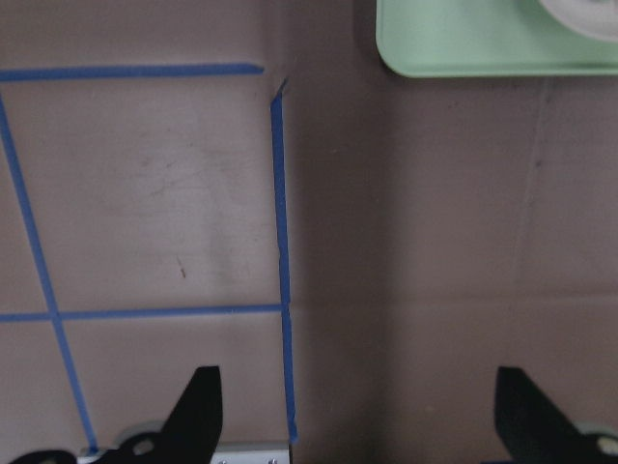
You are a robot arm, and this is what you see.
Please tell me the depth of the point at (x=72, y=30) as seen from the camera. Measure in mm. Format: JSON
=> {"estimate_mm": 374}
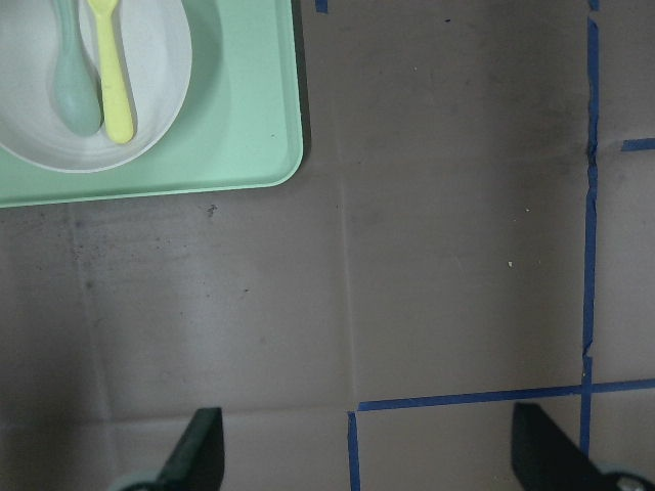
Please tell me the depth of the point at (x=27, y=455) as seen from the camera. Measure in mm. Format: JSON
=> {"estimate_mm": 476}
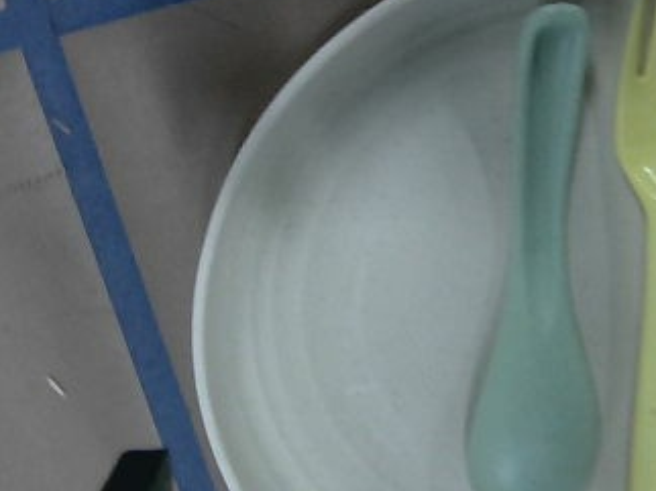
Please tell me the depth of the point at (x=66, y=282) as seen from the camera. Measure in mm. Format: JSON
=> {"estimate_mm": 269}
